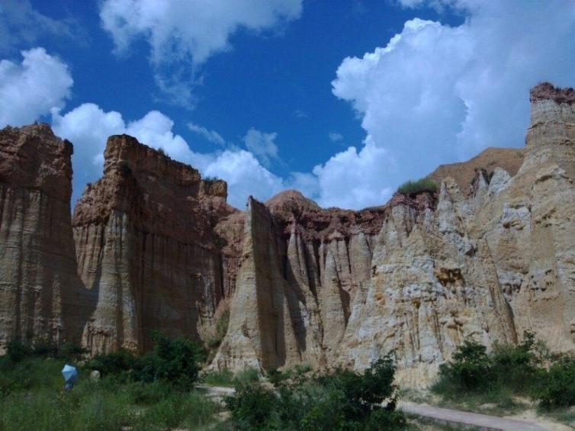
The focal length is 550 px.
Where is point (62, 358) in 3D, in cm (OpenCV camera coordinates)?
(-997, 631, 2452)

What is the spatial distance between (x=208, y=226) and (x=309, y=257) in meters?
10.4

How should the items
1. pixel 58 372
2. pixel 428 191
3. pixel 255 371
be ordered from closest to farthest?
1. pixel 58 372
2. pixel 255 371
3. pixel 428 191

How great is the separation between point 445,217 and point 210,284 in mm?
21971

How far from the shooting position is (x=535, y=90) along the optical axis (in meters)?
31.0

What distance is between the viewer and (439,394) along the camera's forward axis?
65.2ft

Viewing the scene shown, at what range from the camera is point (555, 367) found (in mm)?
17281

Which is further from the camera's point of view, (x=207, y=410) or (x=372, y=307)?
(x=372, y=307)

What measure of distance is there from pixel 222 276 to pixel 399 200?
57.1 ft

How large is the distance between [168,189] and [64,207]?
14.6m

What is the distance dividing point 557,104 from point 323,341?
80.7 ft

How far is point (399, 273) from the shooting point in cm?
2556

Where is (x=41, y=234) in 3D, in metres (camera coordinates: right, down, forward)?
(-12.51, 0.97, 28.17)

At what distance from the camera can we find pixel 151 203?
4119 centimetres

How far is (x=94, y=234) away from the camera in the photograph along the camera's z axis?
34000 mm

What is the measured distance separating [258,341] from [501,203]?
18740mm

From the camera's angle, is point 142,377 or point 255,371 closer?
point 142,377

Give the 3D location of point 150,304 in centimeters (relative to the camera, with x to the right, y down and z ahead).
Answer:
(-920, 600, 3722)

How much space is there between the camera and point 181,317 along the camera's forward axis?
39.7 m

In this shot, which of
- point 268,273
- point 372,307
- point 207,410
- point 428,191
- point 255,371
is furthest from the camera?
point 428,191

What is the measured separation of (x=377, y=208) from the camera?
2163 inches

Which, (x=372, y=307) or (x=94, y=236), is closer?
(x=372, y=307)

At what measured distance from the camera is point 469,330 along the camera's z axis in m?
23.1
